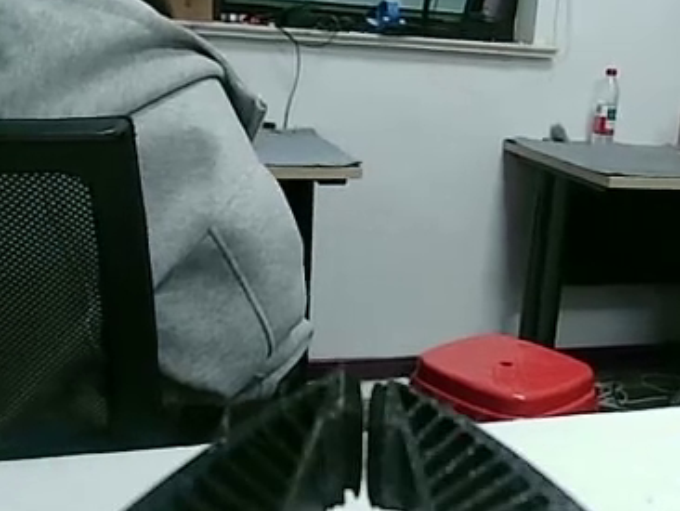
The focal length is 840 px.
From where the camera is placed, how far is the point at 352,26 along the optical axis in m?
1.53

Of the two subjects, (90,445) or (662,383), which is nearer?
(90,445)

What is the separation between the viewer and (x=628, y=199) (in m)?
1.50

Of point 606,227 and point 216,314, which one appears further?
point 606,227

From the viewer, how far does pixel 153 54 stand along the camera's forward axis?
2.050 feet

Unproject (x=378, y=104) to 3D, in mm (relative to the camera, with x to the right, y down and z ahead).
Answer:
(69, -272, 1517)

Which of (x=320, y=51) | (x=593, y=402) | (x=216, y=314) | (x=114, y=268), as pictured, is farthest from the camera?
(x=320, y=51)

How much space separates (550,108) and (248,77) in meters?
0.57

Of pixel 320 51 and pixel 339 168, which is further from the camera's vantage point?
pixel 320 51

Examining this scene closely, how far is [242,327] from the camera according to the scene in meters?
0.61

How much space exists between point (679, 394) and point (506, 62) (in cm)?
68.6

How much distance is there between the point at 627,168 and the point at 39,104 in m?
1.03

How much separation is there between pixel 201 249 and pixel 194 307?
41mm

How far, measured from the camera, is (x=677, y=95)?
163.3cm

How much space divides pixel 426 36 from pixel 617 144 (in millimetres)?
428

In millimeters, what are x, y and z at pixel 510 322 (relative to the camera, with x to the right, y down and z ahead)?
(335, 132, 1646)

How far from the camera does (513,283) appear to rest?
163.1 cm

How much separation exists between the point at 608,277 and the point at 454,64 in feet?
1.60

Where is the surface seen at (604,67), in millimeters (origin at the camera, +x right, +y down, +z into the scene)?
(508, -360, 1595)

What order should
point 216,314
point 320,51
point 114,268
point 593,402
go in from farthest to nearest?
point 320,51, point 593,402, point 216,314, point 114,268

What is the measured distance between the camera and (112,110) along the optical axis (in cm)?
59.6

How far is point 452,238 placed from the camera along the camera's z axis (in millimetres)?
1592

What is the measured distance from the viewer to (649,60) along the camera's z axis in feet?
5.28
